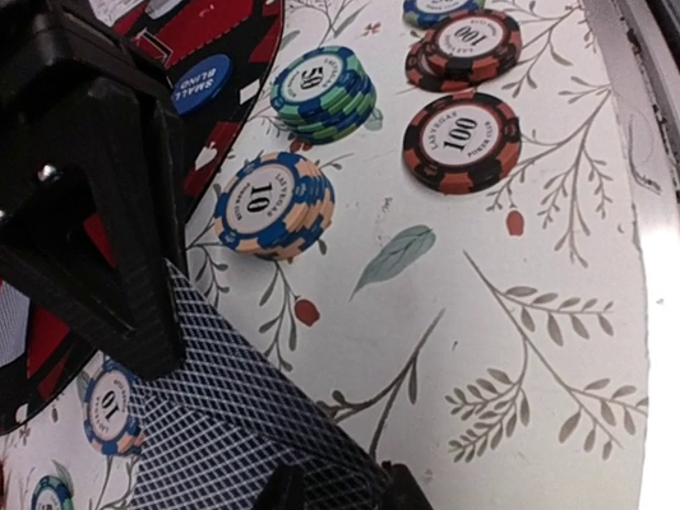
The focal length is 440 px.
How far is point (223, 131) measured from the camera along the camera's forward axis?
0.200 meters

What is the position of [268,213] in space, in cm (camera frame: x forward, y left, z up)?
(14.1, 2.3, 1.4)

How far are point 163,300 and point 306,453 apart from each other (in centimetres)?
5.5

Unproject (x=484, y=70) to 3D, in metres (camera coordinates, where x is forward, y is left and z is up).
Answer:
(0.141, -0.052, 0.066)

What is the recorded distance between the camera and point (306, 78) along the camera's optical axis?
16.6cm

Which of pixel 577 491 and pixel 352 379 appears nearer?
pixel 577 491

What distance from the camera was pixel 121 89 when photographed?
0.287ft

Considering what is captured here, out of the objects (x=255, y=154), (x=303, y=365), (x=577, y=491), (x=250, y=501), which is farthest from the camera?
(x=255, y=154)

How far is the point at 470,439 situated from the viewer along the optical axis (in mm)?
100

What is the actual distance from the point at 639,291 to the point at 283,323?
10.7 cm

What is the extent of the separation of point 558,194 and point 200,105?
18.2 cm

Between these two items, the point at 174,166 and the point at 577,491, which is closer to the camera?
the point at 577,491

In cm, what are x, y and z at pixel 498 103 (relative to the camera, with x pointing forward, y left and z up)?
(13.3, -5.3, 5.0)

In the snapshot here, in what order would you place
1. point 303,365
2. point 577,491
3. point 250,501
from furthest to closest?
point 303,365 → point 250,501 → point 577,491

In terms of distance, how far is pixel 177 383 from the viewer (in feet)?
0.394

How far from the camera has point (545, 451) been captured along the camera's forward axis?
90 millimetres

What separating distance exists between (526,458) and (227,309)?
0.109 m

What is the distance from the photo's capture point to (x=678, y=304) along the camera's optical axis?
0.333 feet

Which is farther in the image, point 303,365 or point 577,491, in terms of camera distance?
point 303,365

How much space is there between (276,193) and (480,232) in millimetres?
67

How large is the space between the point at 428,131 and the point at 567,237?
58mm

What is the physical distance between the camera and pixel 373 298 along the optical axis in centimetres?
12.9

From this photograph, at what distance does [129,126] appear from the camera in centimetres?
9.1
